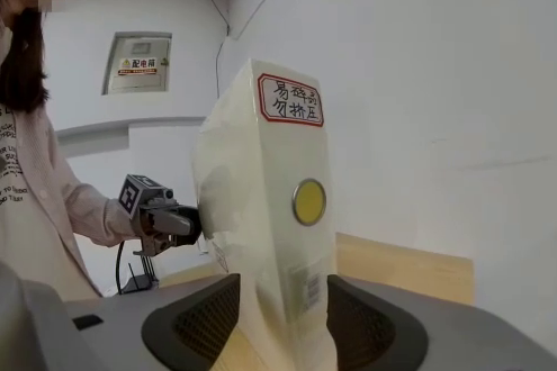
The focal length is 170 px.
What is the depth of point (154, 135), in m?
0.887
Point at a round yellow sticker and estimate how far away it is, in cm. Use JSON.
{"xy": [310, 202], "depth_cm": 9.7}
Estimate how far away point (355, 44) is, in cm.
43.4
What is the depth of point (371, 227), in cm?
52.8
